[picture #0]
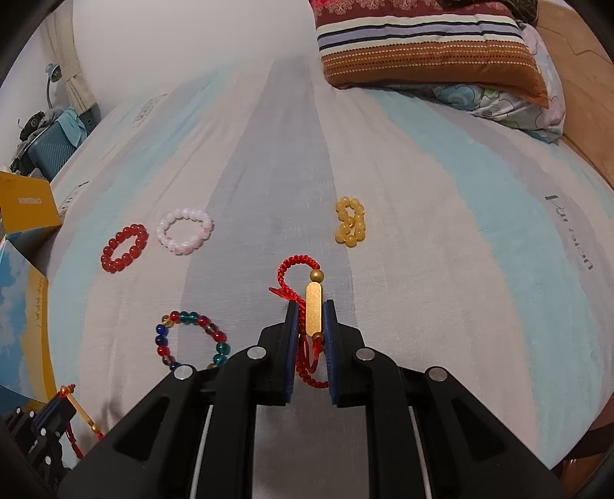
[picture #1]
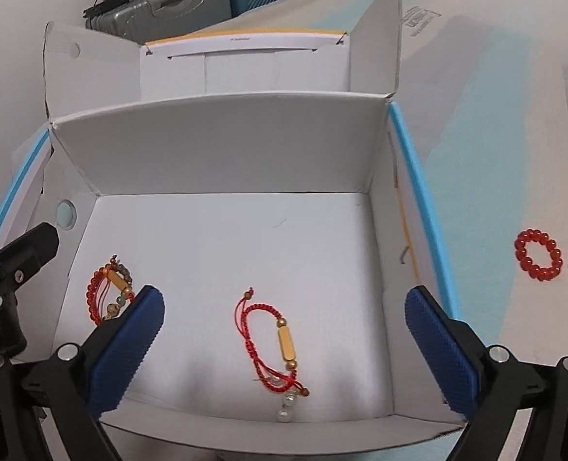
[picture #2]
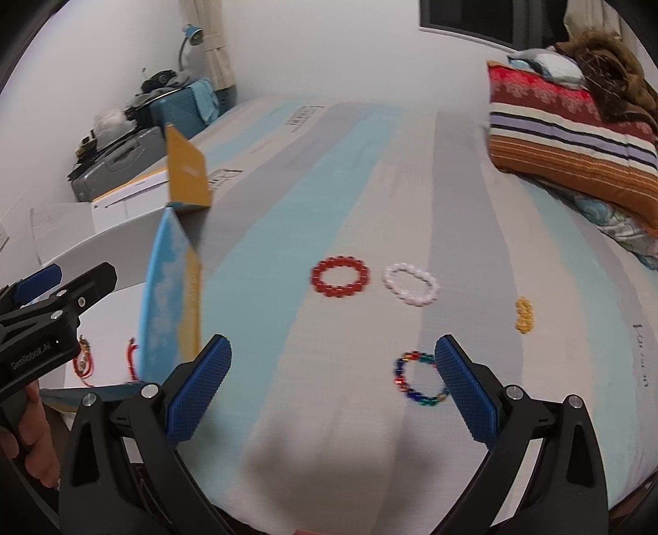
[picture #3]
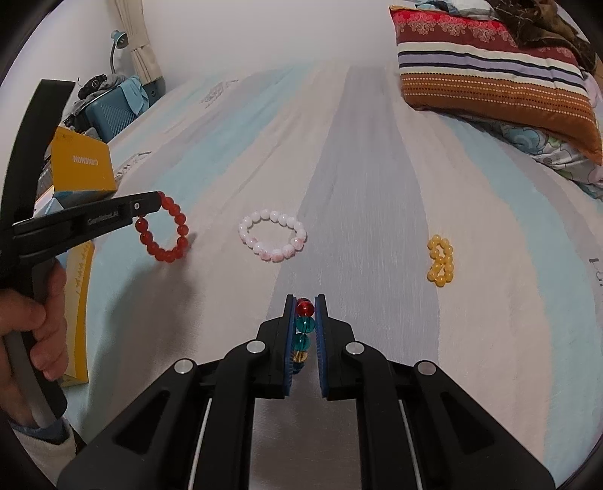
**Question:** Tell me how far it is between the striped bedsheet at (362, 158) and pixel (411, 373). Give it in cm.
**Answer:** roughly 33.9 centimetres

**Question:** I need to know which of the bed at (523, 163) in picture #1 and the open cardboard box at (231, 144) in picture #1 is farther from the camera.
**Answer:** the bed

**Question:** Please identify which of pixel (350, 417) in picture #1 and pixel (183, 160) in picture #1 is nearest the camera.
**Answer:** pixel (350, 417) in picture #1

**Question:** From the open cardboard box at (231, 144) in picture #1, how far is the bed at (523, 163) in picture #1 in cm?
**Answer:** roughly 43.6 centimetres

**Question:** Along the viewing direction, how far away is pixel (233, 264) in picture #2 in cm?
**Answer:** roughly 36.5 centimetres

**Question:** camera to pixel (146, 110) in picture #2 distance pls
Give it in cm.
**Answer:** roughly 73.8 centimetres

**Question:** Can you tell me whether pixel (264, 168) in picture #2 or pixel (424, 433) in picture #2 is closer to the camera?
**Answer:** pixel (424, 433) in picture #2

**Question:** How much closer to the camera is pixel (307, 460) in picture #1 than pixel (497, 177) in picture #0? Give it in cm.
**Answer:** 8.1 centimetres

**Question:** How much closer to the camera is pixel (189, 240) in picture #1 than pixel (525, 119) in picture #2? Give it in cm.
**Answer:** 20.5 centimetres

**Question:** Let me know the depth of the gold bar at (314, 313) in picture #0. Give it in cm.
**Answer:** roughly 11.8 centimetres

